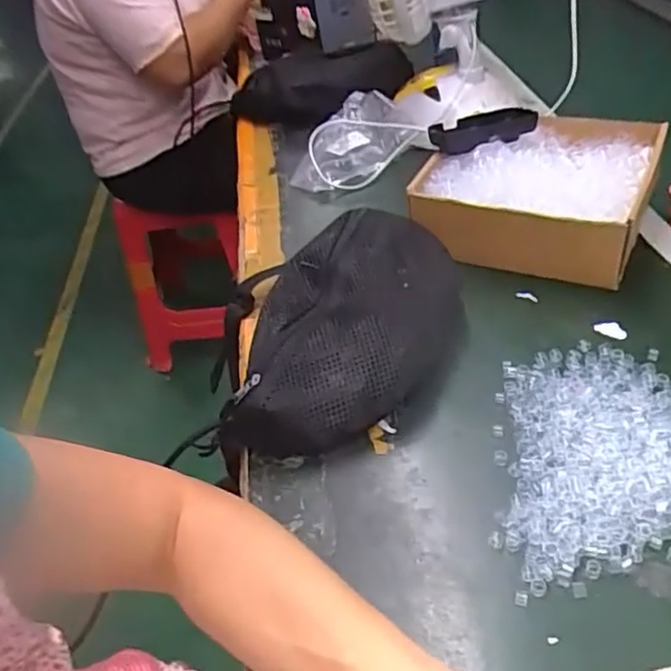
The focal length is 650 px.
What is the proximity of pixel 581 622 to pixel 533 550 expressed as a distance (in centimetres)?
4.7

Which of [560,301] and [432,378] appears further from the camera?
[560,301]

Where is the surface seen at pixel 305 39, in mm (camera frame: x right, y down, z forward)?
(-49, -486, 1072)

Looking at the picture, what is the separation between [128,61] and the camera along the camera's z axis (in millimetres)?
1149

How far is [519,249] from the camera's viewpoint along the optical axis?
1.945 ft

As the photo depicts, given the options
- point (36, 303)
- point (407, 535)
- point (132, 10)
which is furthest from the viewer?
point (36, 303)

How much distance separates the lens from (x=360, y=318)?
0.509m

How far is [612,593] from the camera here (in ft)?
1.245

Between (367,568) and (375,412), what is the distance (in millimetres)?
111

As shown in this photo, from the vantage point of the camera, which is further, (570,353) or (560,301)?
(560,301)

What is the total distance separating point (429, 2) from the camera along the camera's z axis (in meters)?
0.783

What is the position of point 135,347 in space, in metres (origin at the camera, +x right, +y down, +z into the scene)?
(-0.659, 0.040, 2.143)

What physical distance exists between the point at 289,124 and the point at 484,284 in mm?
497

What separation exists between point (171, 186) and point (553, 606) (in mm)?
1176

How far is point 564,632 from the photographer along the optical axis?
1.208 feet

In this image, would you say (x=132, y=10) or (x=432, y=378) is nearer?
(x=432, y=378)

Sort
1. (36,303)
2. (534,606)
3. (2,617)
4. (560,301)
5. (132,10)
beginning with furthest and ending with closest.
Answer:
(36,303), (132,10), (560,301), (534,606), (2,617)

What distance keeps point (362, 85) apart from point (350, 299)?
0.460 metres

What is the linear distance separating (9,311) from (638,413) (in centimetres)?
206.0

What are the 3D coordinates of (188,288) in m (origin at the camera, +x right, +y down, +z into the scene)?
(-0.395, -0.127, 1.752)

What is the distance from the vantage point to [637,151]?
2.094ft

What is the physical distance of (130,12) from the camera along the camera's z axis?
1.058m

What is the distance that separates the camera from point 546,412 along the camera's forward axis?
18.73 inches
